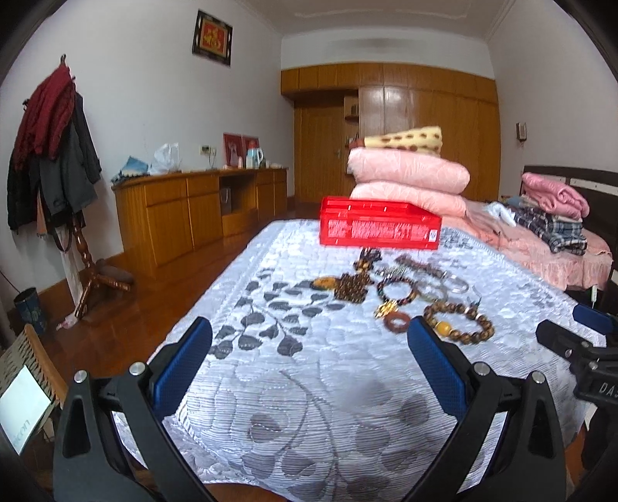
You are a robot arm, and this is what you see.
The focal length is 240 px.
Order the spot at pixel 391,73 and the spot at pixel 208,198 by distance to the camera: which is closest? The spot at pixel 208,198
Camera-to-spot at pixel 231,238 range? Approximately 6.9 ft
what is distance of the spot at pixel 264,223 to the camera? Approximately 8.7 ft
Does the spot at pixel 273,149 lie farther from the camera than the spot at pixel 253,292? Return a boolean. True
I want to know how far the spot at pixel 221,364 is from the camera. Approximately 0.5 ft
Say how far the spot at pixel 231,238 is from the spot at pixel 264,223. Approximately 2.1 ft
